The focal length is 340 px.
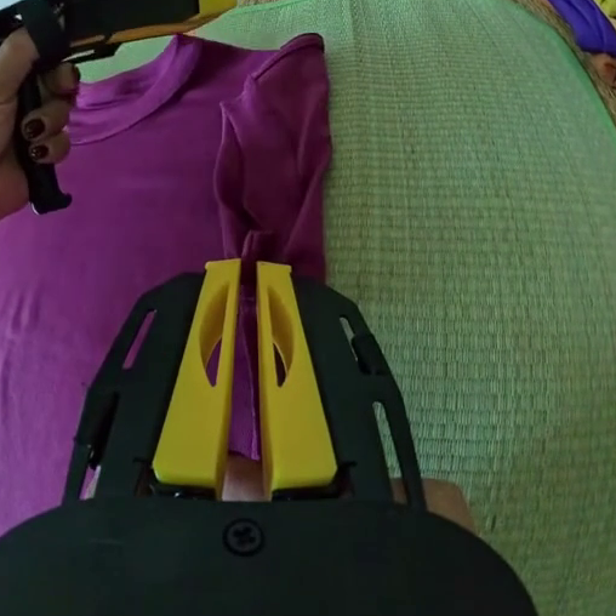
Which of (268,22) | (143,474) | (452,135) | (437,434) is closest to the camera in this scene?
(143,474)

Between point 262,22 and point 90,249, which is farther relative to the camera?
point 262,22

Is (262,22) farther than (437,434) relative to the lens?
Yes

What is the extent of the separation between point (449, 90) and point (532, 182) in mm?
128

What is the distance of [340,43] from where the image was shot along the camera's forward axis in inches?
13.28

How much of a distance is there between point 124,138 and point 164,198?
0.140 metres

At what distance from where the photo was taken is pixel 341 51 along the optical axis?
0.332 meters

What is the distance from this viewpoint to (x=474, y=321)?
0.742 feet

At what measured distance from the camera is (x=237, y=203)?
0.882 ft

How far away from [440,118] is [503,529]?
33.0cm

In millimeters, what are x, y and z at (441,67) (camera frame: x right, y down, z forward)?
(156, -250, 301)

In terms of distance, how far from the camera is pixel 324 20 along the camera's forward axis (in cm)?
36.0

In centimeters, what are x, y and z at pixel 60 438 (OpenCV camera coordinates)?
(-22.0, 12.6, 24.7)

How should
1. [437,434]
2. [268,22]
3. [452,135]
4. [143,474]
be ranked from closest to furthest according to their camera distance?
[143,474] < [437,434] < [452,135] < [268,22]

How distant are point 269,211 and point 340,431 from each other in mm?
223

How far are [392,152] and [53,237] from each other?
15.07 inches

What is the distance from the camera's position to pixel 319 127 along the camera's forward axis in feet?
0.938

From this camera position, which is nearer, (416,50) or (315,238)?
(315,238)

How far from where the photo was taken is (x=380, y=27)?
339 mm

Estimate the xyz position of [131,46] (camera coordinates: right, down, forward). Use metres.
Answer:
(-0.308, -0.482, 0.454)

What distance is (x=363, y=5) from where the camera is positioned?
36.0 cm

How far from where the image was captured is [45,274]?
30.9 centimetres

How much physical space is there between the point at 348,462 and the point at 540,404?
0.666ft
